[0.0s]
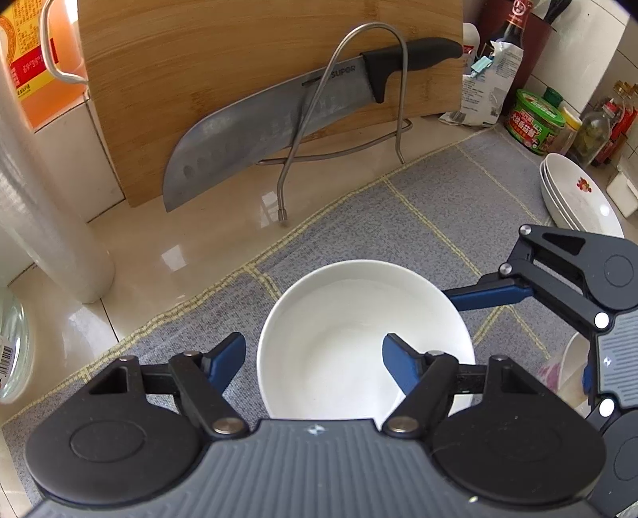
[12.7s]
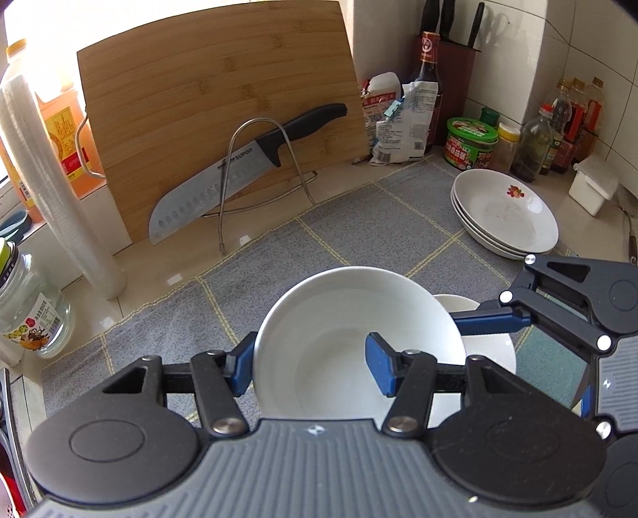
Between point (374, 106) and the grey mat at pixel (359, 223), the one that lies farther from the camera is point (374, 106).
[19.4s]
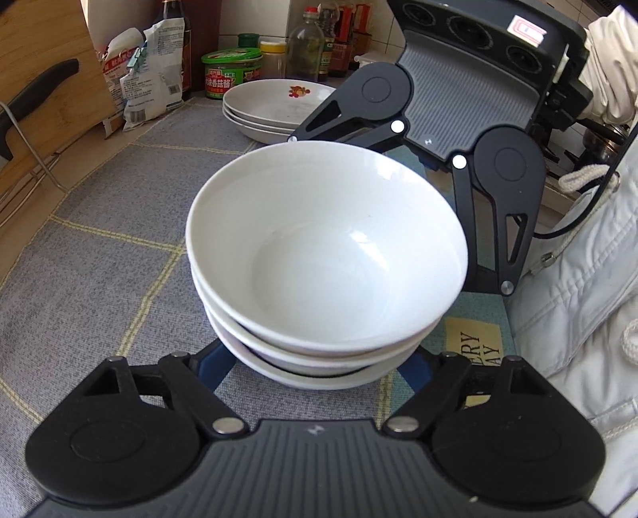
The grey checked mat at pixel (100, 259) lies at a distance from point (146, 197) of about 7.9 cm.
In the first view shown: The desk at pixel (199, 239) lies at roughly 22.0 cm from the camera.
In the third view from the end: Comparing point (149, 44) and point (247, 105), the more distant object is point (247, 105).
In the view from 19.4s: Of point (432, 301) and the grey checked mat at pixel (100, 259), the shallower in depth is point (432, 301).
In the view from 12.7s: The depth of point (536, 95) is 40.8 cm.
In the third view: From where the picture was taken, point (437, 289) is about 10.6 cm away.
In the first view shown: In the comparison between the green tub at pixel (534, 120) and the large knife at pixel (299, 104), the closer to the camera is the large knife.
